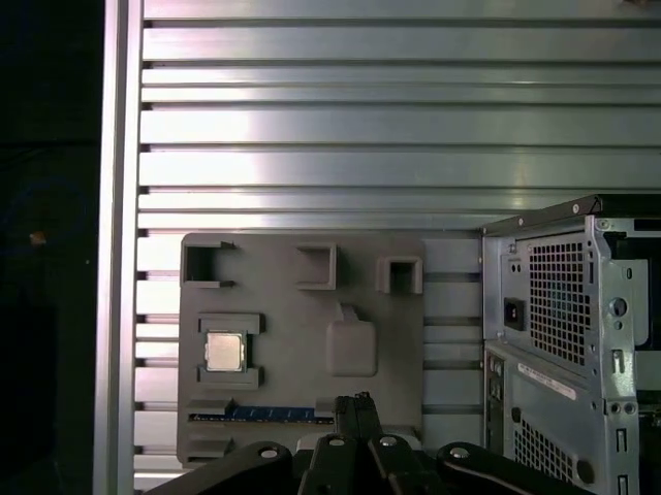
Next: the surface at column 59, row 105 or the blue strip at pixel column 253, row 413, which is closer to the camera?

It's the blue strip at pixel column 253, row 413.

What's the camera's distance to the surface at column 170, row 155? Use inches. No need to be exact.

It's about 15 inches away.

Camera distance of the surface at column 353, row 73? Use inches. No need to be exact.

15 inches.

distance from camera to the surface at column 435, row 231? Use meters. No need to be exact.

About 0.37 meters.

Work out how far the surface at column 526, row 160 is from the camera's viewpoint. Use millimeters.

Maybe 376 millimeters.

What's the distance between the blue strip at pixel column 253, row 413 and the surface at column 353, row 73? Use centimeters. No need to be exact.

About 32 centimeters, straight-line.

